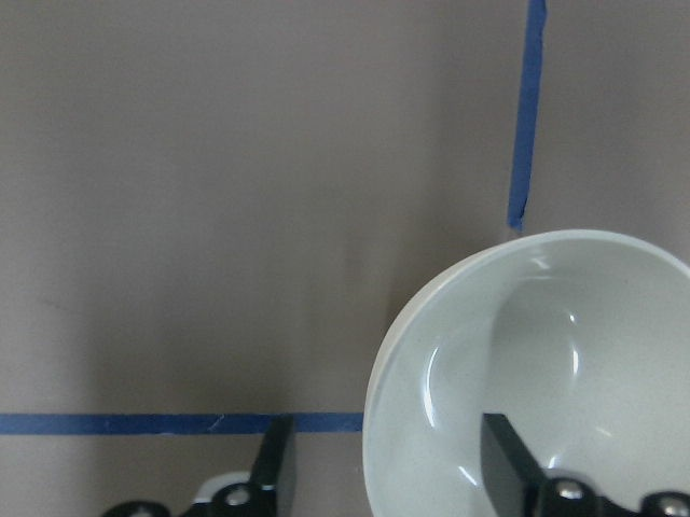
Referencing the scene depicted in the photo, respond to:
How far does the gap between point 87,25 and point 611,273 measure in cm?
23.9

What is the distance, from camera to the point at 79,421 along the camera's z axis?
0.734 feet

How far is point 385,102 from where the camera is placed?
227mm

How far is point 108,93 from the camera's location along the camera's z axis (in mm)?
211

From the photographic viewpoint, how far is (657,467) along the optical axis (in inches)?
8.45

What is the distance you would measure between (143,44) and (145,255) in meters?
0.090

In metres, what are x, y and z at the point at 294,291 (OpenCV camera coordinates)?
(-0.024, 0.014, 0.231)

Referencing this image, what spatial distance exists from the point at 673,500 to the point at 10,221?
0.245 metres

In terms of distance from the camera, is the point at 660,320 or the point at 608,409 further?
the point at 608,409

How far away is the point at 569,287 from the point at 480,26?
0.416ft

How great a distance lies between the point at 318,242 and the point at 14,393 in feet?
0.490

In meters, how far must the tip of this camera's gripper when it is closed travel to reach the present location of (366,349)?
0.080

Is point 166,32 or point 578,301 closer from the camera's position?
point 166,32

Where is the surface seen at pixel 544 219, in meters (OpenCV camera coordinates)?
(0.096, -0.020, 0.244)

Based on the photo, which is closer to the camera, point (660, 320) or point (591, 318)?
point (660, 320)

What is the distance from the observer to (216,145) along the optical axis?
0.718 feet

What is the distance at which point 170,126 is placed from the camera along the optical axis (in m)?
0.215

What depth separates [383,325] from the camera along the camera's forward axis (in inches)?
9.39

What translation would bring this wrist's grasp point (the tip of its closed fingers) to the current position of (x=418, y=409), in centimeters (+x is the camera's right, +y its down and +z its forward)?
(2.1, 1.3, 7.5)

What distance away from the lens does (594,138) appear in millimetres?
243

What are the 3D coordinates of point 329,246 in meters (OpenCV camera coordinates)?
(-0.009, -0.007, 0.231)

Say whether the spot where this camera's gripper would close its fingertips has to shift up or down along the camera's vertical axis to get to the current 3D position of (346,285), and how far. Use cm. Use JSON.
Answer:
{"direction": "up", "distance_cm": 4.6}

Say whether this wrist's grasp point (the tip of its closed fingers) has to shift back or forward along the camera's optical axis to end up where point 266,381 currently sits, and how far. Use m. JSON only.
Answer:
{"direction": "forward", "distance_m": 0.074}

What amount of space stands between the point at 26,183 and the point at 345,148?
13.7 centimetres

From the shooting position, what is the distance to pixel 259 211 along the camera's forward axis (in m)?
0.225
